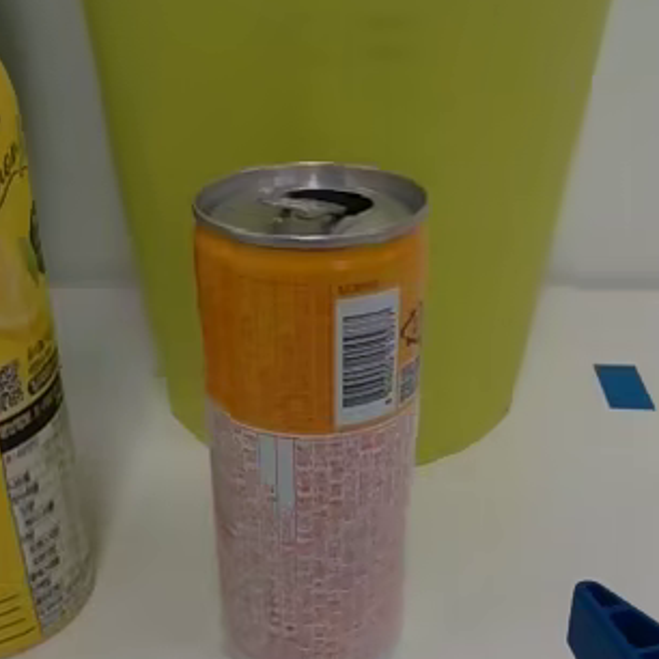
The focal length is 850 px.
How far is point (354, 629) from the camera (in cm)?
22.0
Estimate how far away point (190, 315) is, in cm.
30.9
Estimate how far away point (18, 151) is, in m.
0.202
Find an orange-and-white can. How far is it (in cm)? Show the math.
Position in the image: (309, 423)
Opposite edges: (209, 428), (416, 428)
Apparent size = 416 − 209 = 207 px
Physical size ≈ 4.9 cm
Distance = focal length × physical size ÷ apparent size = 850 × 4.9 ÷ 207 = 20.1 cm
